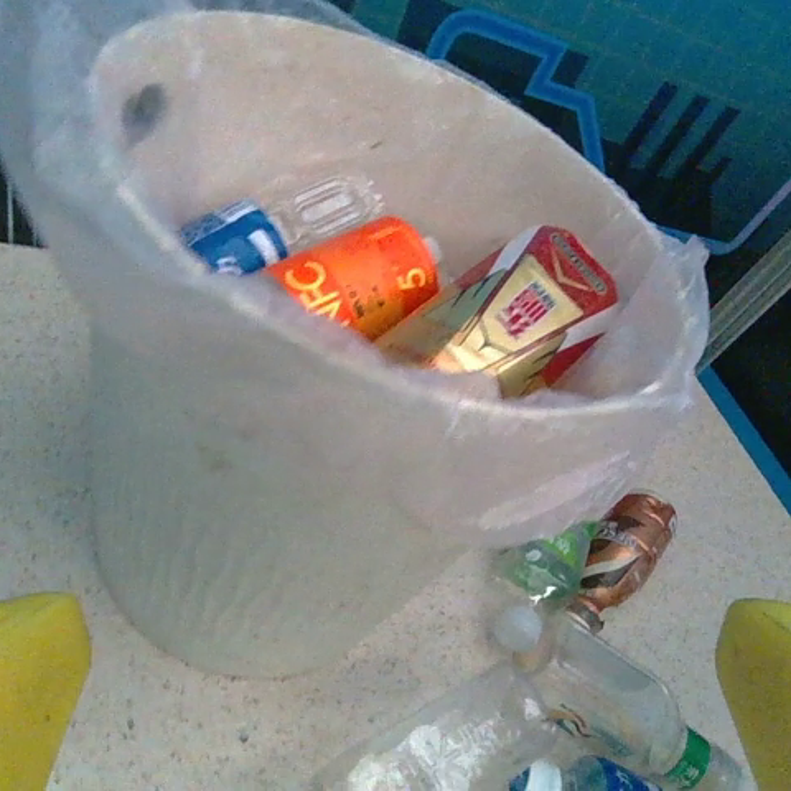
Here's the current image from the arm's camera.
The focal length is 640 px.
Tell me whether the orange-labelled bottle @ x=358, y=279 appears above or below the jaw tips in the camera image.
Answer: Above.
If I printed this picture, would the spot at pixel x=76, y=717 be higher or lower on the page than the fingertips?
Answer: Lower.
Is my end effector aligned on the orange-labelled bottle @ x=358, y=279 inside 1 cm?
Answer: No.
